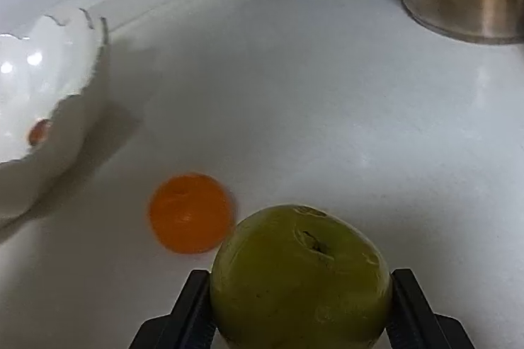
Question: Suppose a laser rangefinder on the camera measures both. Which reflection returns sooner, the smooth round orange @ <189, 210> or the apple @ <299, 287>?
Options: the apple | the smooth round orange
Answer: the apple

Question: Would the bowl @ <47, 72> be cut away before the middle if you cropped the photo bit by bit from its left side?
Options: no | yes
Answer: yes

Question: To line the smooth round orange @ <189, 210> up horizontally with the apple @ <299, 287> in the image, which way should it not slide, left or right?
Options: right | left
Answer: left

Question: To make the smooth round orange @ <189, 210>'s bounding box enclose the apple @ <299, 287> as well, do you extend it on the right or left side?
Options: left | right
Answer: right

